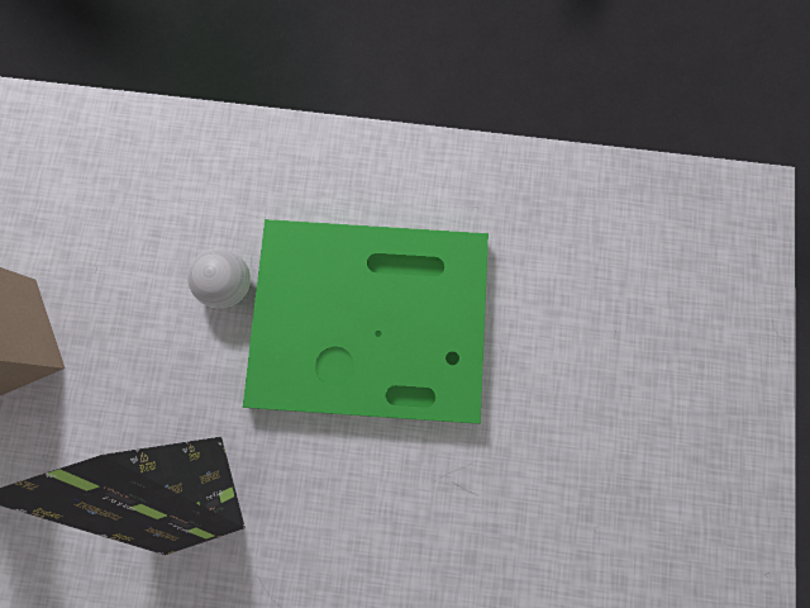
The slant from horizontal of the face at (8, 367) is 89°.
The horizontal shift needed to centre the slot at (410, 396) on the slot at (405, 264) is 3.6in.
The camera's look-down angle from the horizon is 79°.
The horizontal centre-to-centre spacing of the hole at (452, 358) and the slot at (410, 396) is 1.5in.
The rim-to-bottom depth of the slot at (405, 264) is 0.4in.
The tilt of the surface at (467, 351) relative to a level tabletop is 0°.
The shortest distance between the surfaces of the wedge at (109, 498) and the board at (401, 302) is 1.1in.
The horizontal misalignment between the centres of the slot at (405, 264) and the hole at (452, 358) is 2.9in.
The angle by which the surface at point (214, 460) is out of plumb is 0°.
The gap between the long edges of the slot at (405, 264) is 0.6in.
